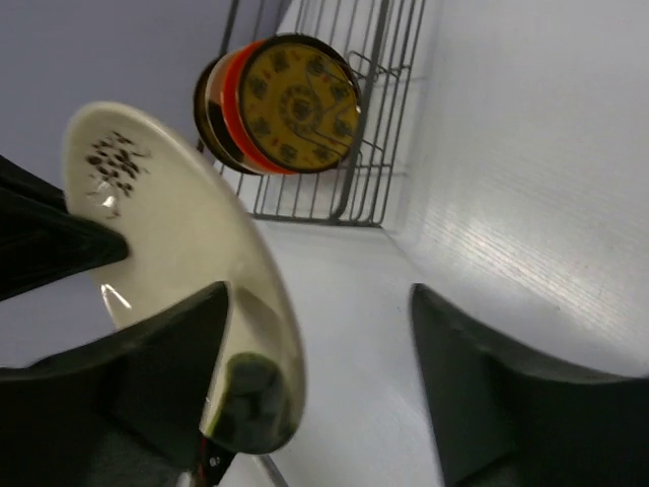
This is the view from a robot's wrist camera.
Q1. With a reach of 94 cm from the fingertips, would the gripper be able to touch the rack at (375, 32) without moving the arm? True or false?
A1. true

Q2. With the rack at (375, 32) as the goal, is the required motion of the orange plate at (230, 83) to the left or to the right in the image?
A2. right

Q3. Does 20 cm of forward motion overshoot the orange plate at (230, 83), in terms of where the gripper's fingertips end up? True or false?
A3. false

